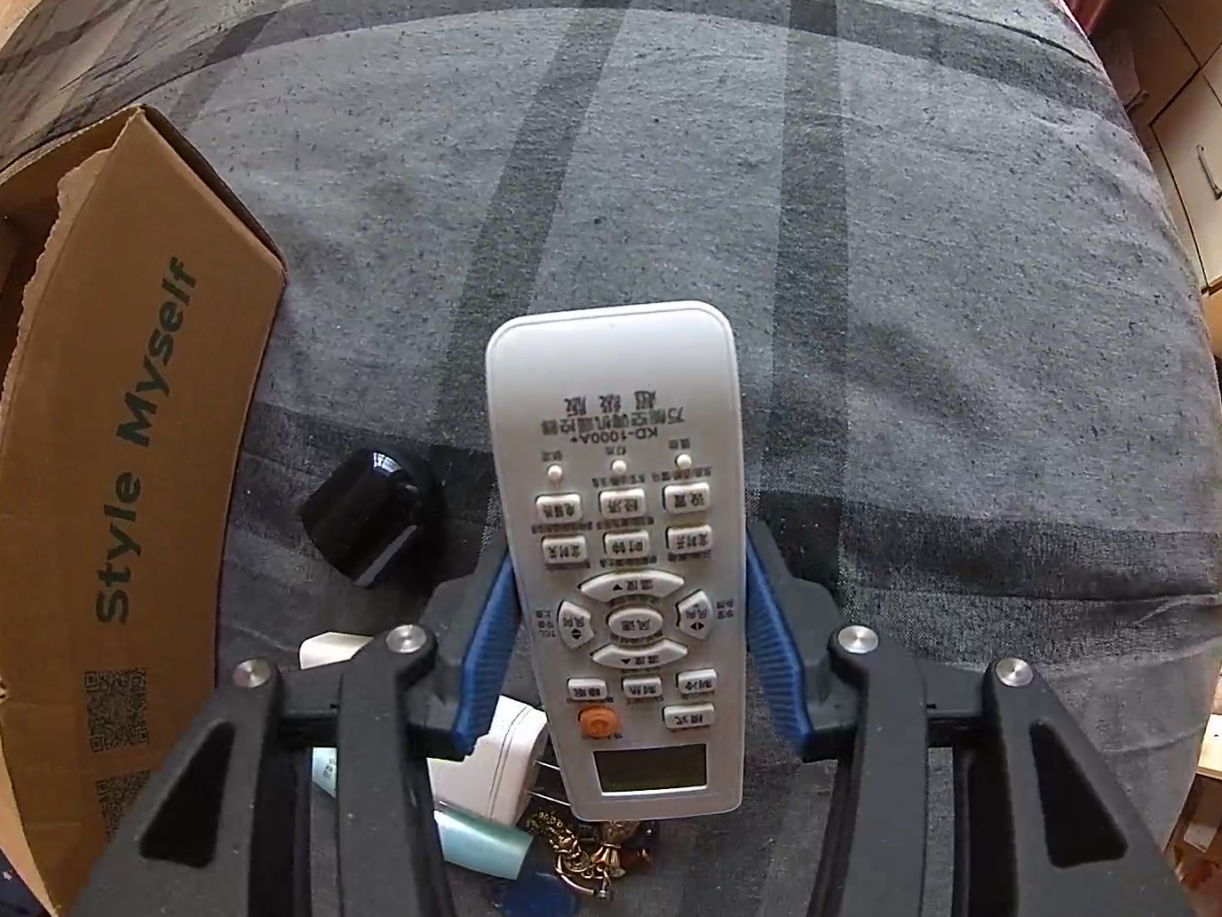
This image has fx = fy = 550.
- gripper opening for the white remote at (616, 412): 4.5 cm
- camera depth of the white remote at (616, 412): 9.8 cm
